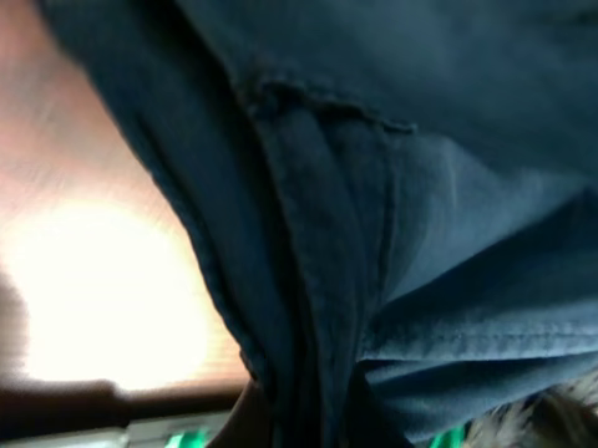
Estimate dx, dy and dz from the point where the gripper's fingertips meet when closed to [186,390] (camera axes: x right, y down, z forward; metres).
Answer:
(-0.072, 0.072, 0.162)

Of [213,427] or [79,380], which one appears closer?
[79,380]

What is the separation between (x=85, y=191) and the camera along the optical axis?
20.4cm

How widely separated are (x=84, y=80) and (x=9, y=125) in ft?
0.13

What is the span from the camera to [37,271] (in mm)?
204

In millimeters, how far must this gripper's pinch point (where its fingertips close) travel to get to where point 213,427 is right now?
194

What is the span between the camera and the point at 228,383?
0.885 ft

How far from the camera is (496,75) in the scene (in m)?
0.26

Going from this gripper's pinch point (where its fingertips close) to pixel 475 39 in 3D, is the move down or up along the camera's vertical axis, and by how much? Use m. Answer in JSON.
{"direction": "up", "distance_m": 0.155}

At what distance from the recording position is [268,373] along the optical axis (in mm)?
79

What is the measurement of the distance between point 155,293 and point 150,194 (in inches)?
2.26

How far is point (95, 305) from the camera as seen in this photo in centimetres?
22.0

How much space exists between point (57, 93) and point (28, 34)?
26mm

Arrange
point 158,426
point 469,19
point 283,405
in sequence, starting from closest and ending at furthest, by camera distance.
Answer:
1. point 283,405
2. point 158,426
3. point 469,19

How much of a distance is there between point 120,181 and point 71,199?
24mm

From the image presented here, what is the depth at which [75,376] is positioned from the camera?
0.738 ft

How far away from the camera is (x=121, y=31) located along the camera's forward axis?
185 millimetres

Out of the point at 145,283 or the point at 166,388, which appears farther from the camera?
the point at 166,388

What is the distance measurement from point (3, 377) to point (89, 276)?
6.6 cm

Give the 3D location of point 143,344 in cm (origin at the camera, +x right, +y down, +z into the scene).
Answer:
(-9.1, 7.0, 23.7)

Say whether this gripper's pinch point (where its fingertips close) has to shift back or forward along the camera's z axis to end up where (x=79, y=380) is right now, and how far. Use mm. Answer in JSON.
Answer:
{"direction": "forward", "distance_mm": 131}

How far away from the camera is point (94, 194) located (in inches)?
8.11

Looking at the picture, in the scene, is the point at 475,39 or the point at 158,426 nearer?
the point at 158,426

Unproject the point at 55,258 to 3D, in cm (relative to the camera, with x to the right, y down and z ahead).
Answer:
(-12.3, 1.7, 20.6)

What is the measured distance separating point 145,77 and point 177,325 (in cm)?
14.1

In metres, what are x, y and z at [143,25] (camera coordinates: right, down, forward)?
(-0.072, -0.092, 0.188)

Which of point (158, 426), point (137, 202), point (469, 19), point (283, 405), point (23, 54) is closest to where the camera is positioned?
point (283, 405)
